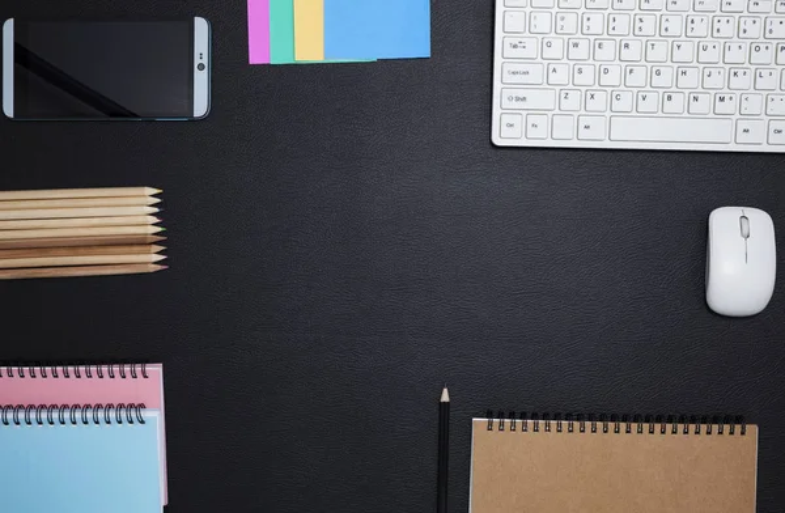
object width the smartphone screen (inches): 2.9
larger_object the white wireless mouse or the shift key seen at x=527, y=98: white wireless mouse
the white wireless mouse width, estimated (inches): 2.0
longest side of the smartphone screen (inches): 5.7
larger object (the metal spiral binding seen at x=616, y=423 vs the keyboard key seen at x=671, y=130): metal spiral binding
